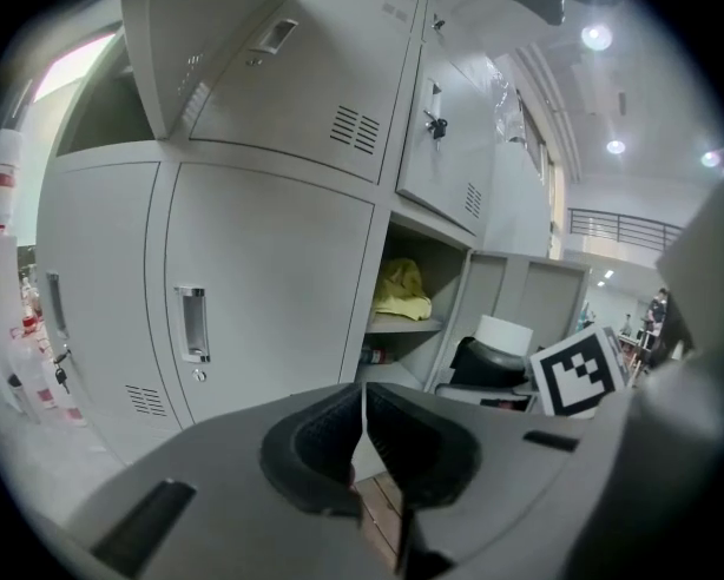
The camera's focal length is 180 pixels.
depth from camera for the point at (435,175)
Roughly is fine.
I'd estimate 0.27 m.
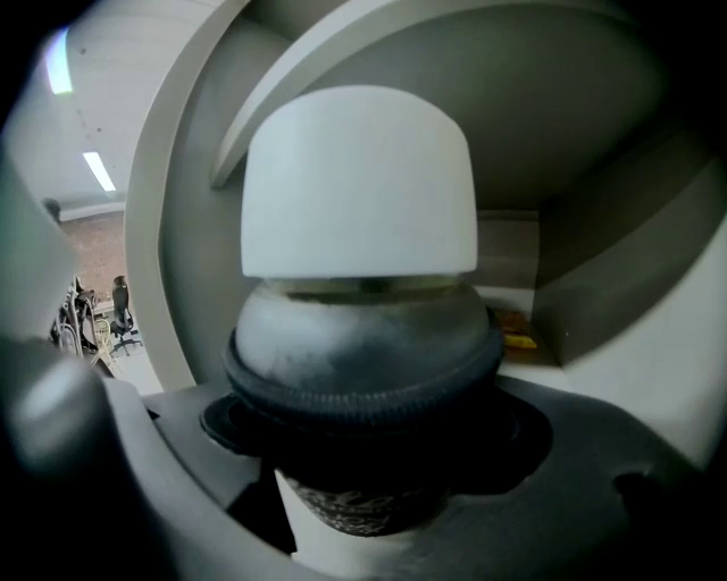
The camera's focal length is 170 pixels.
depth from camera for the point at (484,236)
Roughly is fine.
I'd estimate 0.29 m.
